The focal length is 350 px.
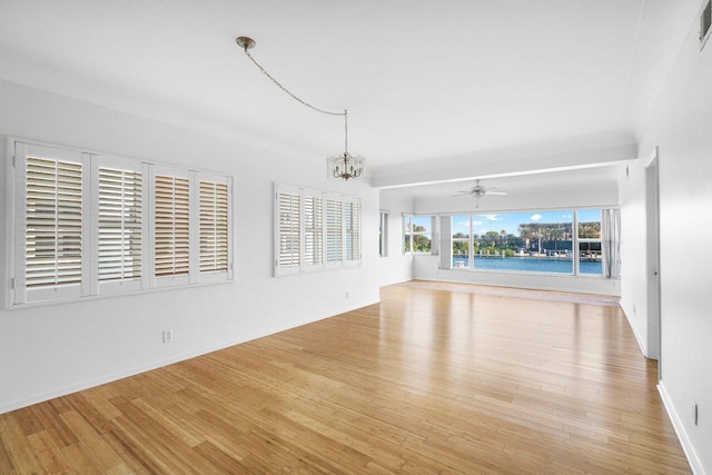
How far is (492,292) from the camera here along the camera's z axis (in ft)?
28.3

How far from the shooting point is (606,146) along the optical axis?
183 inches

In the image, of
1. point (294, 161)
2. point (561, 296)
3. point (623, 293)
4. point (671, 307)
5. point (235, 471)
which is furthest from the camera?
point (561, 296)

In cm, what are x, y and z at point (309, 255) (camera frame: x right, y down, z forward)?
(-71, 28, 548)

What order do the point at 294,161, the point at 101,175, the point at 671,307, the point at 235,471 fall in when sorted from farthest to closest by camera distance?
the point at 294,161 > the point at 101,175 > the point at 671,307 > the point at 235,471

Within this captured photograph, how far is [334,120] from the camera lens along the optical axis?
407 cm

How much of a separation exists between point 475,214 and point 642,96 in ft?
22.6

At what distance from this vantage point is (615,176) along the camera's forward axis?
7.30 meters

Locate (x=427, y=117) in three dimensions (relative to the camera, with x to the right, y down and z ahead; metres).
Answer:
(0.80, -1.33, 3.94)

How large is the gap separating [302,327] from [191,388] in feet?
7.23

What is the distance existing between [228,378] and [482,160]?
4592 millimetres

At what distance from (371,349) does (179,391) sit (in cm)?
205

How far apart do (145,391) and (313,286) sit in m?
2.83

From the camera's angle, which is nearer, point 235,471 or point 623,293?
point 235,471

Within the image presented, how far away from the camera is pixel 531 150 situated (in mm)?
5113

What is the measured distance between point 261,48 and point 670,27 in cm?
265

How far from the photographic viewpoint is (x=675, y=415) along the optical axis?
2.47m

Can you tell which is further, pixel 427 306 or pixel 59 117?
pixel 427 306

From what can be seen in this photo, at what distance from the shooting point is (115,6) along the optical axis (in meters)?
2.07

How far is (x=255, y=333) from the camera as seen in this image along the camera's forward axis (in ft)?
15.4

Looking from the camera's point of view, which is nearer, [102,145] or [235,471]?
[235,471]

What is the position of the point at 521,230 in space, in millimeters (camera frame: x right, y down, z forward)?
(4928, -199, 10570)

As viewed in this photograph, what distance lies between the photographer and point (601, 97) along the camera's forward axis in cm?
337
